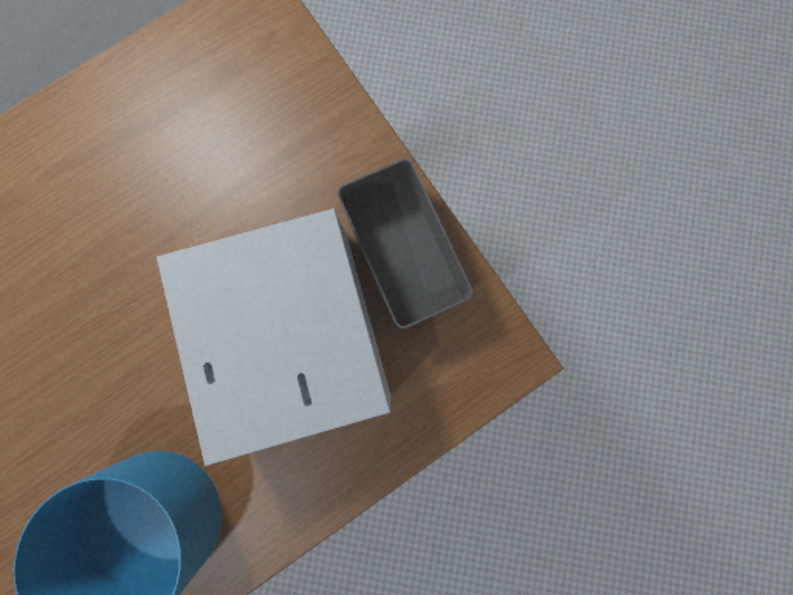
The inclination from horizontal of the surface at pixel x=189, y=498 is 89 deg.
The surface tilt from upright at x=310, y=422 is 90 deg.
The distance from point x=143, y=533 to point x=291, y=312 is 265 mm.
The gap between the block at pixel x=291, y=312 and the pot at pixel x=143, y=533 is 47 mm.
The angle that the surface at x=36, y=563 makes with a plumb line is 0 deg.
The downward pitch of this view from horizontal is 85 deg.
